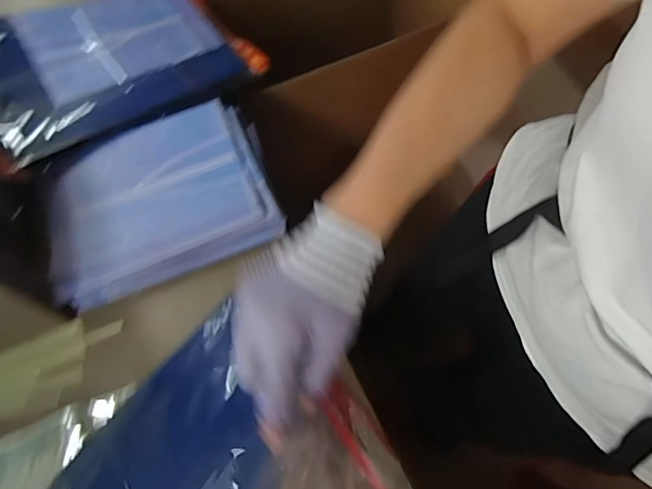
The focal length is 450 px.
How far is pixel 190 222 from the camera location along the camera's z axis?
0.60 meters

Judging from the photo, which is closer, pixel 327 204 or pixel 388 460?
pixel 327 204

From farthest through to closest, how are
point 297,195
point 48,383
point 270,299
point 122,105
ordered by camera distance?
point 297,195 → point 122,105 → point 48,383 → point 270,299

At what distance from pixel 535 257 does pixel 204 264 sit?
400 millimetres

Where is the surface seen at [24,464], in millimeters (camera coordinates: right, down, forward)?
(-340, 248, 500)

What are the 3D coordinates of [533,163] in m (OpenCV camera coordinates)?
(0.196, -0.077, 0.423)

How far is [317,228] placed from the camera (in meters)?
0.31

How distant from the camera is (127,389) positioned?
523 millimetres

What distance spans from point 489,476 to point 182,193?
0.96 m

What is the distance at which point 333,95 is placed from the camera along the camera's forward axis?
1094mm

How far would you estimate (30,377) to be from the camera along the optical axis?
1.770 feet

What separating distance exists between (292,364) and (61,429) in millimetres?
370

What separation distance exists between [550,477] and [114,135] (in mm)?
1138

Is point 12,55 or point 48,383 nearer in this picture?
point 48,383

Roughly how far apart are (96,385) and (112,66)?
488 mm

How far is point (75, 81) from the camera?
2.257 ft

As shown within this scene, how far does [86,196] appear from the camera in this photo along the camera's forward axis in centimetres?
62.5

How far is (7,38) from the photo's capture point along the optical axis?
2.248 feet

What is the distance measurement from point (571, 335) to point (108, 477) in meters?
0.47

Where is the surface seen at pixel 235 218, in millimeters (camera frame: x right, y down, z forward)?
(-120, -35, 584)

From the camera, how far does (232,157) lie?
2.119 ft

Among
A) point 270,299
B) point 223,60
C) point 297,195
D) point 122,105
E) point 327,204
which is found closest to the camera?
point 270,299

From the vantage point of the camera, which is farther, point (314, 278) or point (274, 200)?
point (274, 200)
